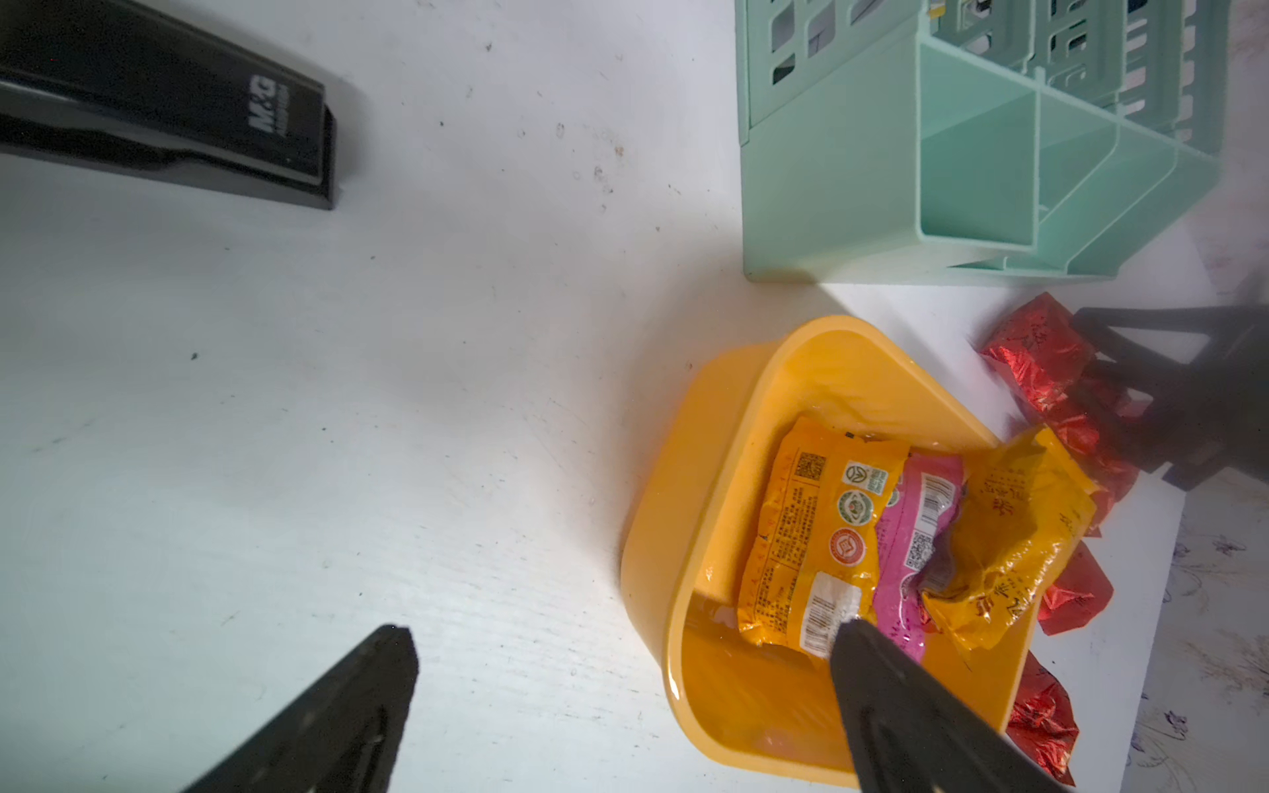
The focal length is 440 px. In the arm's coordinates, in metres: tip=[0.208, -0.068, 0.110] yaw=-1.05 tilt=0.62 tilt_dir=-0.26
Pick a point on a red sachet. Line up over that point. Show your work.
Red sachet: pixel (1077, 599)
Where the gripper would land: (519, 511)
Error right in the image ~ 0.418 m
Error up in the image ~ -0.111 m
Image right, in the arm's axes = (cos(yaw), sin(yaw)) = (cos(-1.05), sin(-1.05)) = (0.498, -0.867)
Image up, in the arm's axes = (-sin(yaw), cos(yaw)) = (0.867, 0.498)
Move = error right * image right + error up * image up = 0.418 * (0.498, -0.867) + (-0.111) * (0.867, 0.498) = (0.112, -0.418) m
New position = tip + move = (0.208, -0.068) + (0.112, -0.418) = (0.320, -0.486) m
Distance to move = sqrt(0.112**2 + (-0.418)**2) = 0.433 m
Lined up before the move (within 0.02 m)? 0.433 >= 0.02, so no
